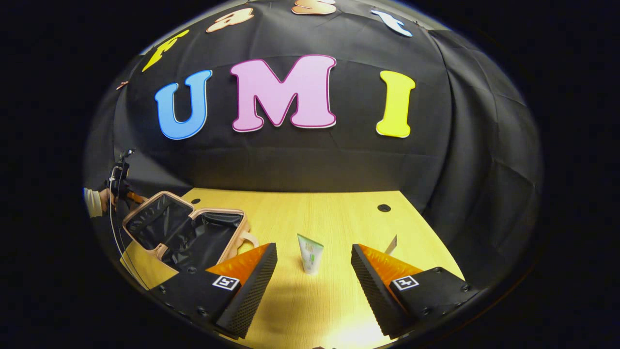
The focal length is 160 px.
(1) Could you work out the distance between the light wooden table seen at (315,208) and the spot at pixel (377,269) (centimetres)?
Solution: Approximately 50.0 centimetres
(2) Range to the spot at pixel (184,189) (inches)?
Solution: Approximately 26.0 inches
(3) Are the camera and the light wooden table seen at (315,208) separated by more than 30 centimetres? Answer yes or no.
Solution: Yes
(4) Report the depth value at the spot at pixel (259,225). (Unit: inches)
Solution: Approximately 19.3 inches
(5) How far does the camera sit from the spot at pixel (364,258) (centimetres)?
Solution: Approximately 10.9 centimetres
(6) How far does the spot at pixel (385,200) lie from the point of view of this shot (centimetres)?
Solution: Approximately 61.1 centimetres
